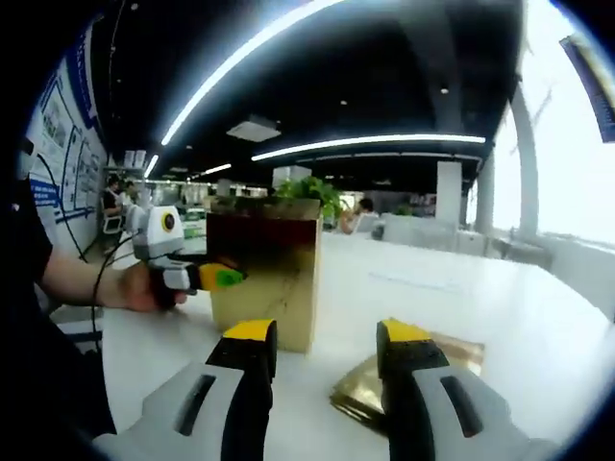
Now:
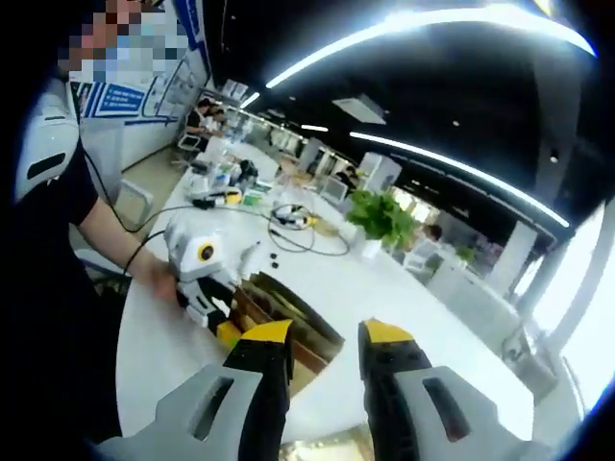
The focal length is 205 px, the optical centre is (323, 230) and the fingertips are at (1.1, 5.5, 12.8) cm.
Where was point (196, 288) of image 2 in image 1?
[167, 260]
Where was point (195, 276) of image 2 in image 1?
[163, 251]
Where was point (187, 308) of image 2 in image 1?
[164, 274]
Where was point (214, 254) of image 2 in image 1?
[175, 225]
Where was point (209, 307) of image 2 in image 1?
[184, 263]
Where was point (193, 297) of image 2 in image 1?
[167, 264]
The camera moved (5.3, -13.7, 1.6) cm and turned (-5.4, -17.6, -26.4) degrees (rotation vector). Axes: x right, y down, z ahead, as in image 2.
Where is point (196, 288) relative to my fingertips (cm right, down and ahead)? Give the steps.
Match in image 1: (167, 260)
Lens distortion: too large to triangulate
Depth by eye ≈ 23.1 cm
Right of the camera ≈ -17.4 cm
Down from the camera ≈ 8.0 cm
Offset = (right, down, depth) - fingertips = (-17.4, 8.0, 23.1) - (1.1, 5.5, 12.8) = (-18.5, 2.5, 10.3) cm
Between the fingers? no
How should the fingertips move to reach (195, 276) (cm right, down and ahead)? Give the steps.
Match in image 1: (163, 251)
Lens distortion: too large to triangulate
Depth by eye ≈ 23.6 cm
Right of the camera ≈ -17.7 cm
Down from the camera ≈ 6.3 cm
Offset = (right, down, depth) - fingertips = (-17.7, 6.3, 23.6) - (1.1, 5.5, 12.8) = (-18.8, 0.8, 10.8) cm
Between the fingers? no
